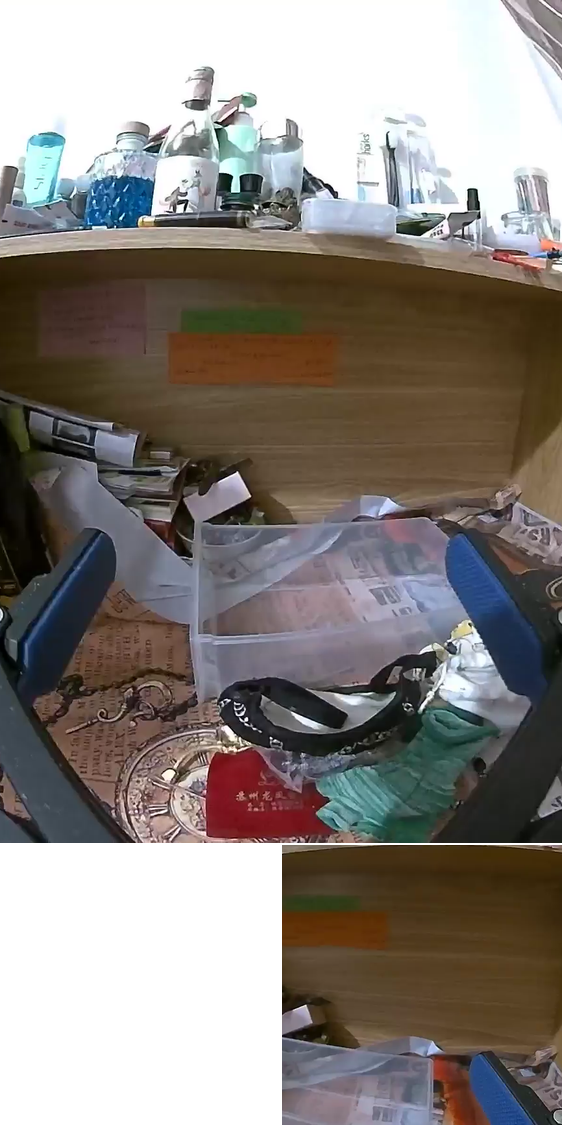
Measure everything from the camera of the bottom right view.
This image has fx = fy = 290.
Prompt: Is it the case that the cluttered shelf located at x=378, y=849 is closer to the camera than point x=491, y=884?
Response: Yep

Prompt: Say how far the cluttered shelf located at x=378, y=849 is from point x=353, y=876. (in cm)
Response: 21.0

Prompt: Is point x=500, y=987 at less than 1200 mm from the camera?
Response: Yep

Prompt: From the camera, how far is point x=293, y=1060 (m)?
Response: 0.403

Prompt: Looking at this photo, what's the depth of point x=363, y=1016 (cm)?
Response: 52.1

